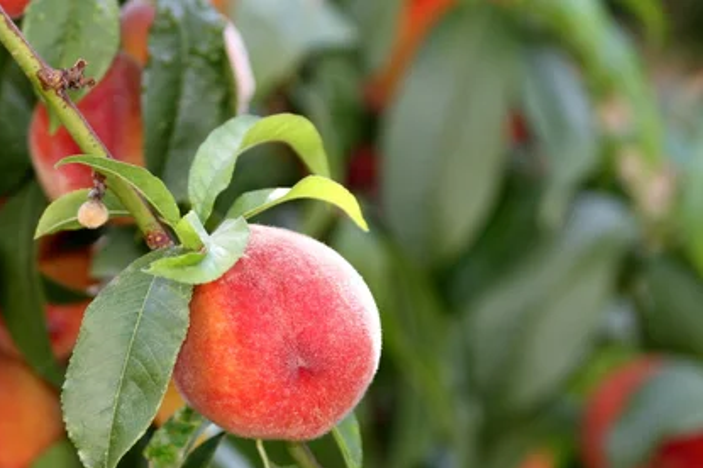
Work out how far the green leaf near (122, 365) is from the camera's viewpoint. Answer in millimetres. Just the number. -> 663
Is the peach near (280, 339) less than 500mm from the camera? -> No
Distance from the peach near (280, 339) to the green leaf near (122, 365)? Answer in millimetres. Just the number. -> 52
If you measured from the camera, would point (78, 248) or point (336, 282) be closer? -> point (336, 282)
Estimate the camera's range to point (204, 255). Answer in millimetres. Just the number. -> 662
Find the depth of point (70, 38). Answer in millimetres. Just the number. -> 768
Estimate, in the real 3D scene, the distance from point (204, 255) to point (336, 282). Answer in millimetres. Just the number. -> 50
